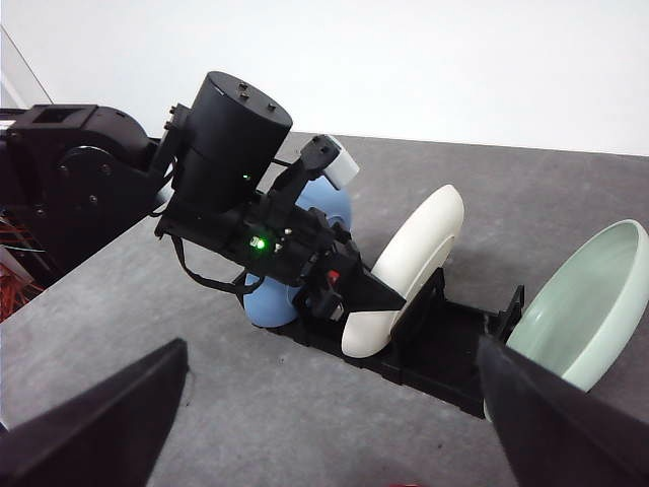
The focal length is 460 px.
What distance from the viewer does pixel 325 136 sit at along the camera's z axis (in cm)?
33.5

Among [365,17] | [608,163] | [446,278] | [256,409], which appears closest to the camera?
[256,409]

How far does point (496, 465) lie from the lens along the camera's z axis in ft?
1.311

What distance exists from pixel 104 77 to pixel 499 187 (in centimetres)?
132.5

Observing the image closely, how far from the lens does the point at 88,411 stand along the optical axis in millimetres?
84

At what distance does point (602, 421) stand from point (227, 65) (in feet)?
3.741

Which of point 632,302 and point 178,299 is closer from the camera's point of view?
point 632,302

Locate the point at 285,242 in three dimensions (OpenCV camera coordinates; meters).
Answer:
(-0.036, 0.001, 0.345)

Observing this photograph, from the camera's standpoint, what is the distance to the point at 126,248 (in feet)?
2.912

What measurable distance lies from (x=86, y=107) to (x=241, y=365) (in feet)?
1.185

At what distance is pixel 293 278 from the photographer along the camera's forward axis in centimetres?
36.0

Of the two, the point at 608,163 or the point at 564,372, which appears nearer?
the point at 564,372

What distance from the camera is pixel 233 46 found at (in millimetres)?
1034

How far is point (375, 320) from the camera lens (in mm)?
403

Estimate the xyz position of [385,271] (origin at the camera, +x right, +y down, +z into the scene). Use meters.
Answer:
(0.043, 0.024, 0.377)

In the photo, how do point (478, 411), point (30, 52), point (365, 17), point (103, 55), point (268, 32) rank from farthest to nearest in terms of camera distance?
point (30, 52) → point (103, 55) → point (268, 32) → point (365, 17) → point (478, 411)

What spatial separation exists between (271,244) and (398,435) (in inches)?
9.37

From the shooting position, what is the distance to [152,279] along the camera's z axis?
0.777 meters

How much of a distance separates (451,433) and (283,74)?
817 millimetres

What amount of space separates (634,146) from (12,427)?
939 millimetres

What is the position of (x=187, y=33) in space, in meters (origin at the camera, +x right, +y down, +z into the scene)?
(-0.349, -0.496, 1.099)

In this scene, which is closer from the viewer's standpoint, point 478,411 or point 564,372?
point 564,372

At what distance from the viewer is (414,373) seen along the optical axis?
0.467 meters
